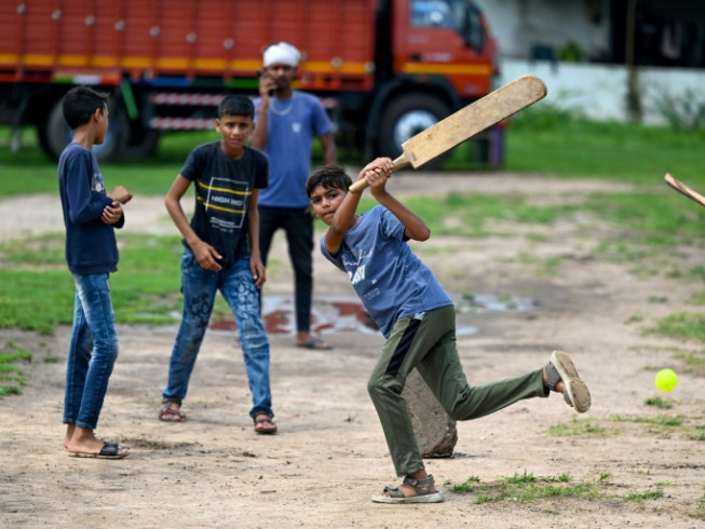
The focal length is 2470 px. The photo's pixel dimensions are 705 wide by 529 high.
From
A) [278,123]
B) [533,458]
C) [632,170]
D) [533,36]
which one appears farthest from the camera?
[533,36]

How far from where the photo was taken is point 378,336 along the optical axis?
18.6 meters

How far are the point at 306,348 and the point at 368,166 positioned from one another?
297 inches

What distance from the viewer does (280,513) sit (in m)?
9.80

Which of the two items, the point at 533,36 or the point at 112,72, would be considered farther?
the point at 533,36

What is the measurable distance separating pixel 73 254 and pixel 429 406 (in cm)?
188

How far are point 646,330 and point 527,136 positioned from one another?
1502 inches

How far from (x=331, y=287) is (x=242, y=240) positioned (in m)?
8.79

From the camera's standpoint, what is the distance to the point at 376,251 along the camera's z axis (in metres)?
10.5

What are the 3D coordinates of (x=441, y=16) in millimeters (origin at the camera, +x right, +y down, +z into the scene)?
(1476, -4130, 41249)

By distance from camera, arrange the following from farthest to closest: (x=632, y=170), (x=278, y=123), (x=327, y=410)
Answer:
(x=632, y=170) → (x=278, y=123) → (x=327, y=410)

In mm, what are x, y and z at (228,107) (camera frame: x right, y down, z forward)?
(-656, -830, 13071)

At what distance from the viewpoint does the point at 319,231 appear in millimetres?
27078

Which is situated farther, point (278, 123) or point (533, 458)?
point (278, 123)

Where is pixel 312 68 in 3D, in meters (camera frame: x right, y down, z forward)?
(-0.65, -3.20, 40.38)

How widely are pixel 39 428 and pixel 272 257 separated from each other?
1210cm

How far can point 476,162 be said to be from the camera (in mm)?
44655

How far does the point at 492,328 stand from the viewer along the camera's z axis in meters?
19.1

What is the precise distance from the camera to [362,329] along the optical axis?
19000mm

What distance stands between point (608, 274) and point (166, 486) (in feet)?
44.1

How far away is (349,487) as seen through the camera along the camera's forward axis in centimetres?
1068

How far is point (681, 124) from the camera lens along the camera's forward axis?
60.3 meters

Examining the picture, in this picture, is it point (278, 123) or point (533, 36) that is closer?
point (278, 123)
